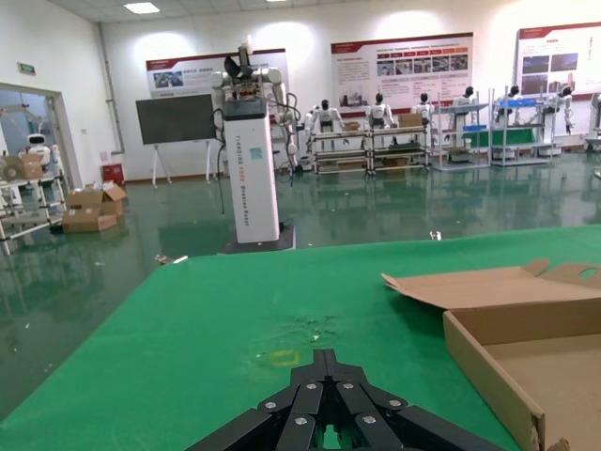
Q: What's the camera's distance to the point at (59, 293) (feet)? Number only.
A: 9.2
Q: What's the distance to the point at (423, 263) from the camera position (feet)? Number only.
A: 2.6
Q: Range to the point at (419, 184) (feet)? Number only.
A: 16.0
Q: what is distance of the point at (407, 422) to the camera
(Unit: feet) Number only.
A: 0.4
